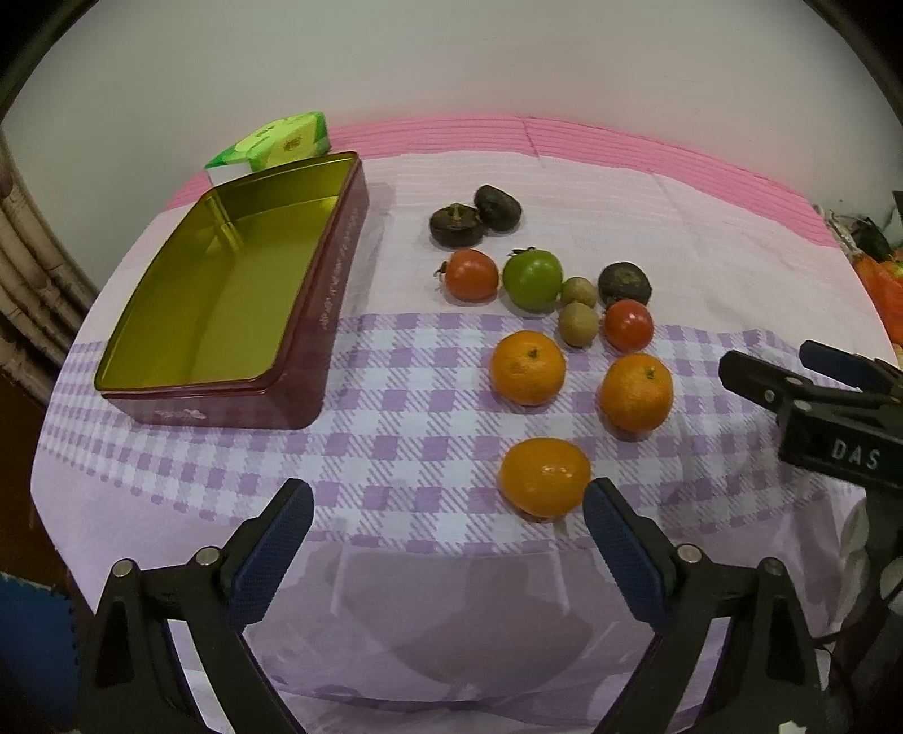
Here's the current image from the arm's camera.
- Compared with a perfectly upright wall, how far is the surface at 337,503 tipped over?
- 90°
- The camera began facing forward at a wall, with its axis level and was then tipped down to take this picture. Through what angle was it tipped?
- 58°
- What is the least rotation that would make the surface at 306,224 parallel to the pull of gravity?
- 87°
